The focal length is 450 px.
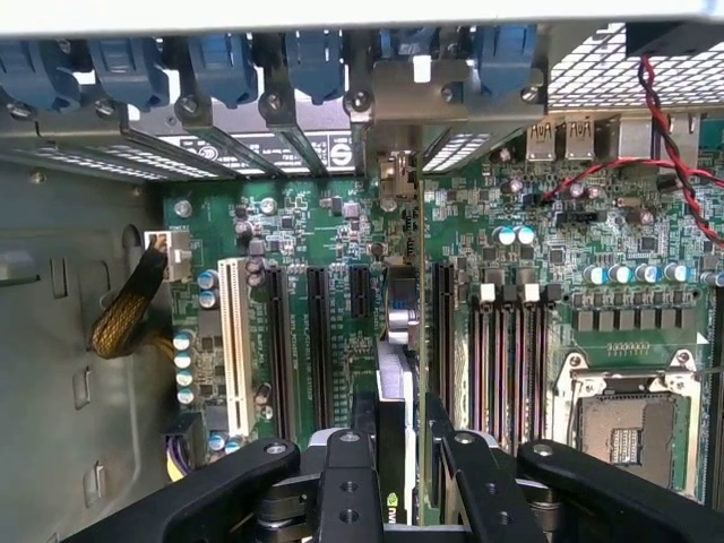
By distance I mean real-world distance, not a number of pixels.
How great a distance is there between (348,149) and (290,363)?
0.117m

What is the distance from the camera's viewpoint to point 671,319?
0.712ft

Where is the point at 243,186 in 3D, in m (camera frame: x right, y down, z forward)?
(-0.057, -0.044, 0.216)

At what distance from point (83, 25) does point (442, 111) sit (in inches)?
2.90

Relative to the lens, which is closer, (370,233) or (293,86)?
(293,86)

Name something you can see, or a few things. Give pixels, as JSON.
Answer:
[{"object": "gpu", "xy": [398, 373]}]

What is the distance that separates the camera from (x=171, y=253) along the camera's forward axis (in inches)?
7.71

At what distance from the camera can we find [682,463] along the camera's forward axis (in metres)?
0.230

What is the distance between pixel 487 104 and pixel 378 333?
0.138 meters

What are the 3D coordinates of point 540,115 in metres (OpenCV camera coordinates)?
(0.043, -0.039, 0.107)

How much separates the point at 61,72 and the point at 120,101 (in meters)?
0.013

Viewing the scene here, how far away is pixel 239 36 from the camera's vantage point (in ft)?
0.297

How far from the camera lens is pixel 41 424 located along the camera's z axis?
0.469 feet

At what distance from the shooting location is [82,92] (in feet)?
0.336

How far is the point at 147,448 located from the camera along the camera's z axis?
0.209m

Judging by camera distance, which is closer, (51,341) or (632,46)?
(632,46)

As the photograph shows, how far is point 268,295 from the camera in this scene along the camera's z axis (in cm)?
21.3

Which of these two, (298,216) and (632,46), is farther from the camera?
(298,216)
